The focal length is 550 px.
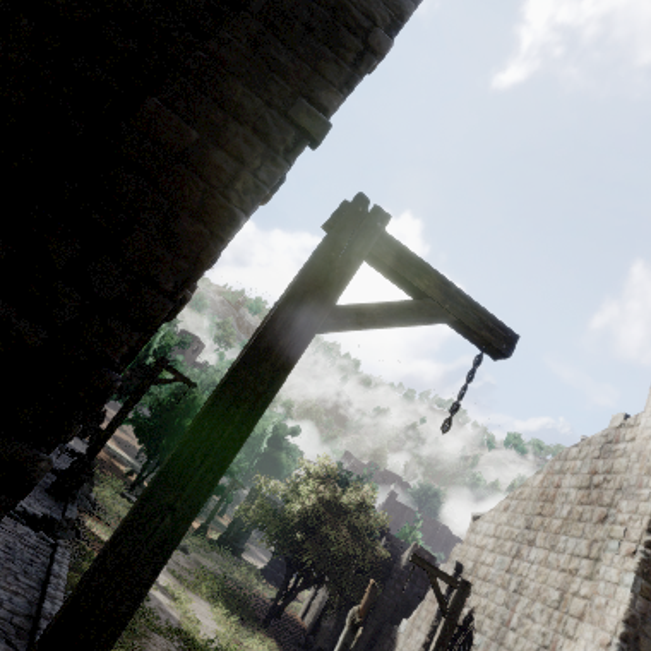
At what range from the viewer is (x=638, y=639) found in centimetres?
1232

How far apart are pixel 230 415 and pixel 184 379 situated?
16.6 metres

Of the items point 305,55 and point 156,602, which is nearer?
point 305,55

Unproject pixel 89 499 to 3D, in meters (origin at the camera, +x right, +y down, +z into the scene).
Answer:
(-11.35, 8.13, 29.36)

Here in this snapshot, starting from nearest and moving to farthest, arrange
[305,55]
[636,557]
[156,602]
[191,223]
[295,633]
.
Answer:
[191,223] → [305,55] → [636,557] → [156,602] → [295,633]

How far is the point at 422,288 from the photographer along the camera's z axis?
362 cm

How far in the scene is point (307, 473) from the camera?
29.3m

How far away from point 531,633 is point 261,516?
49.9 feet

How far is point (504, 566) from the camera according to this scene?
18.8 m

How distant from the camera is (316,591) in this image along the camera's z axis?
39273mm

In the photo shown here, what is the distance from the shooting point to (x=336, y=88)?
17.4 feet

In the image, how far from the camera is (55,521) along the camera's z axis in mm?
14967

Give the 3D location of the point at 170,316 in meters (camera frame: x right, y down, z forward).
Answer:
(-1.48, -0.14, 5.50)

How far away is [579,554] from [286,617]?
24316mm

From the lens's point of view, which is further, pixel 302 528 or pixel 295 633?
pixel 295 633

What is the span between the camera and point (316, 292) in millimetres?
3364

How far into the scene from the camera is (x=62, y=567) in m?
11.5

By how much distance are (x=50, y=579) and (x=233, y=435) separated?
30.3ft

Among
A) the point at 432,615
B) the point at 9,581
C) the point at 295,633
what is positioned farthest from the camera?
the point at 295,633

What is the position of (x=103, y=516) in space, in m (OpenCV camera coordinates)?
(-10.49, 8.80, 28.91)

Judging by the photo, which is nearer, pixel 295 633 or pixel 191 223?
pixel 191 223

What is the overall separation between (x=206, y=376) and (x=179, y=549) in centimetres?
3519

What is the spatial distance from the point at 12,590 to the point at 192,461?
8.29 meters
